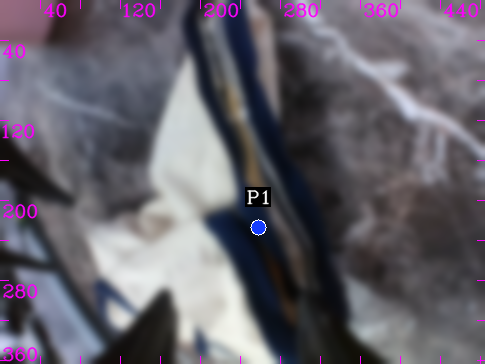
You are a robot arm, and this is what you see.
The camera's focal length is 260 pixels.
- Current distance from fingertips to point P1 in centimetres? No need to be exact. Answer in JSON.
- {"value_cm": 4}
